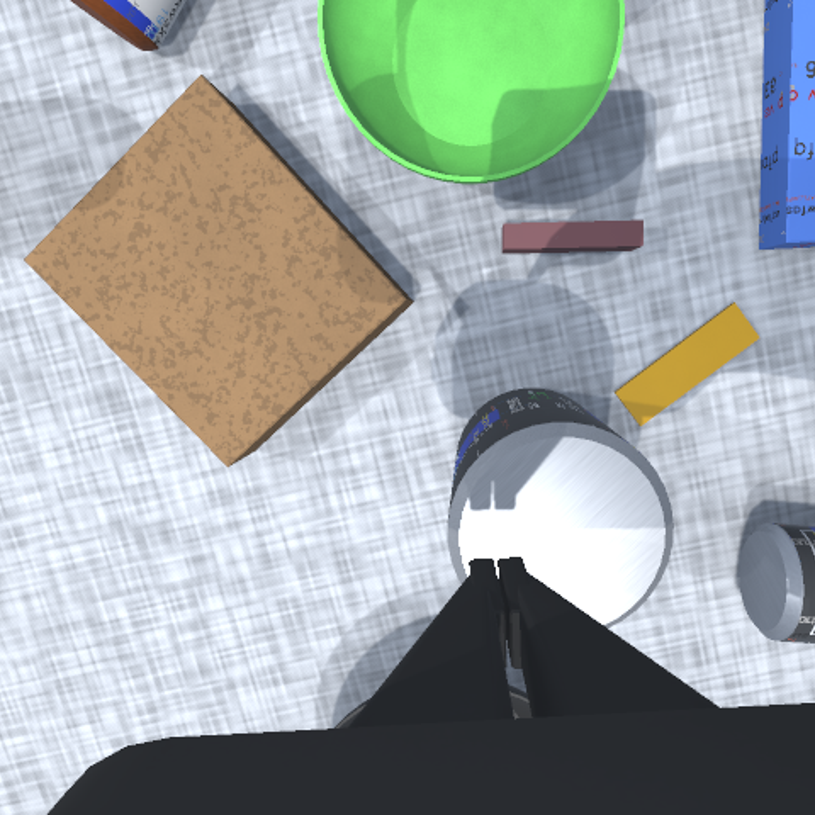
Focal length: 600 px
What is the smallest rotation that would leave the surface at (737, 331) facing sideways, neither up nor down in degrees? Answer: about 90 deg
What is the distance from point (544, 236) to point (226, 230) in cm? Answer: about 14cm
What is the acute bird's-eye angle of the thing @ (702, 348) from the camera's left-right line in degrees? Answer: about 39 deg
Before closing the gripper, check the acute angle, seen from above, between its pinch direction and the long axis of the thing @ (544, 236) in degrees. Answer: about 1 deg
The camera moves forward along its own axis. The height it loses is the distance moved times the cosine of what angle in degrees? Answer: about 10 deg
